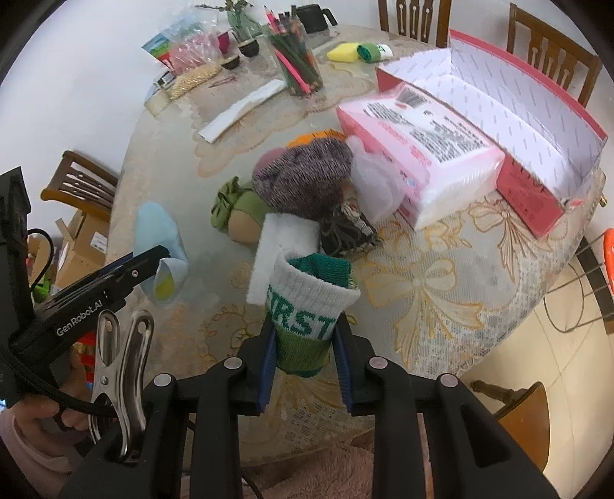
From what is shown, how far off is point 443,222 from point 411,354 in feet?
0.371

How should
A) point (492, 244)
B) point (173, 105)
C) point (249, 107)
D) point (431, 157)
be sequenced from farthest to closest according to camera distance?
point (173, 105) > point (249, 107) > point (492, 244) > point (431, 157)

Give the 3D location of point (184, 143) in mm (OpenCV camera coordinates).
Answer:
(-237, -219, 371)

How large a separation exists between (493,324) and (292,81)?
39.6cm

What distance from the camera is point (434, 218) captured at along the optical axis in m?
0.169

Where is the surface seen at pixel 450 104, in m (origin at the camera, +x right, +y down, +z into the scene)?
(0.190, -0.204, 0.221)

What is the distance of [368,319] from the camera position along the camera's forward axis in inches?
6.68

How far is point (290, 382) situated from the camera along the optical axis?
16.7cm

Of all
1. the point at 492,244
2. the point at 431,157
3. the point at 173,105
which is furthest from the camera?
the point at 173,105

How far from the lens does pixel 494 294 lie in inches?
5.64

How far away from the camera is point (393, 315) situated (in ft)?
0.541

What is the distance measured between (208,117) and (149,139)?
0.818 ft

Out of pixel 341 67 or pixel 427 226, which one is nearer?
pixel 427 226

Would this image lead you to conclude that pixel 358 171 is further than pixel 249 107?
No

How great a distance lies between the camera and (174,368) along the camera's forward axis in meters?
0.201

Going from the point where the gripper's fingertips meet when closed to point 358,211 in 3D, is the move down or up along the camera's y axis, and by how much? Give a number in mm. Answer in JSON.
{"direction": "up", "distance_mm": 70}

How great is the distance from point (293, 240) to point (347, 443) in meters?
0.167

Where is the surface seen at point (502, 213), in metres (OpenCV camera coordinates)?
(0.182, -0.041, 0.162)

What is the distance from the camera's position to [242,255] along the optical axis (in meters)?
0.225

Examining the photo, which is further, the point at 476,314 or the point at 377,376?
the point at 476,314

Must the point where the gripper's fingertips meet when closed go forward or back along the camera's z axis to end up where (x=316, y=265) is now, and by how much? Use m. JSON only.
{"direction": "back", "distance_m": 0.022}

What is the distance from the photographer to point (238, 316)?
0.202m

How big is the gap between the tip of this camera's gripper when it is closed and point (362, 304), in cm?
6.1

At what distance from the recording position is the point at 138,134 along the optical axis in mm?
549

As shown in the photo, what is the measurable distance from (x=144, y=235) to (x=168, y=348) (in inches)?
5.01

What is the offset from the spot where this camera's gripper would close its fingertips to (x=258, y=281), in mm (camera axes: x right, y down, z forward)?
(-38, -19, 44)

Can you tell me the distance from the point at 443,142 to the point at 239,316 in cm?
22.3
